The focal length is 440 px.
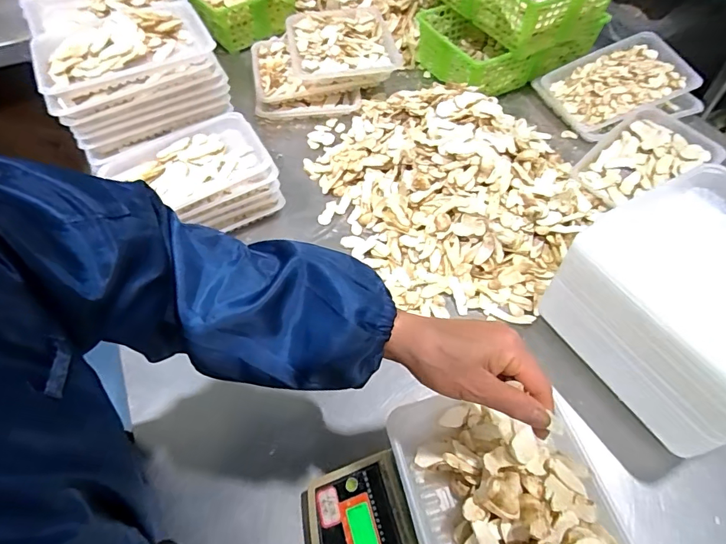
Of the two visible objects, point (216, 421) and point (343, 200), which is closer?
point (216, 421)

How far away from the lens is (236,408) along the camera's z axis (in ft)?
1.798

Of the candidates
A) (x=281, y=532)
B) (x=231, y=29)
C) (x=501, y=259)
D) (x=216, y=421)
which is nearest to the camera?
(x=281, y=532)

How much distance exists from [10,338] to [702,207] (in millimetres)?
605

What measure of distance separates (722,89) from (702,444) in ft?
5.136

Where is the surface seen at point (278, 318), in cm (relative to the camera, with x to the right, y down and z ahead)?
(-6.1, 3.4, 32.0)

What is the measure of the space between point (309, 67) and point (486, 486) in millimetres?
786

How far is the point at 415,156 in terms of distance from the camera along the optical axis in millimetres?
698

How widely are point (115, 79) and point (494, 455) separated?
659mm

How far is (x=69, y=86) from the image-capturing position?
0.595m

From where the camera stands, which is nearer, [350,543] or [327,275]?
[327,275]

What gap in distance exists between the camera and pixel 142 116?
660mm

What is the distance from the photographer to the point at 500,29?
2.578ft

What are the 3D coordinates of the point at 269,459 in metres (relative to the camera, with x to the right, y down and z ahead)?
(-0.109, 0.220, 0.512)

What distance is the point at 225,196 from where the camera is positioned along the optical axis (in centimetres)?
63.9

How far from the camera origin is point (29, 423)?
198 millimetres

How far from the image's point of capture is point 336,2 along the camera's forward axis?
1003 millimetres

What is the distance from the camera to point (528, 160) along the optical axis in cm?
63.9

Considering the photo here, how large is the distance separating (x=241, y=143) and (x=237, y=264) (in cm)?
42.4

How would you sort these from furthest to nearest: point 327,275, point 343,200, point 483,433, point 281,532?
point 343,200 → point 281,532 → point 483,433 → point 327,275

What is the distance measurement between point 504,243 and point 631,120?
1.206 ft

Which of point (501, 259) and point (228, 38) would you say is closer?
point (501, 259)

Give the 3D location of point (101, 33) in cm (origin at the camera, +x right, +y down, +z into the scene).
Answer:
(-37.4, -34.1, 62.8)
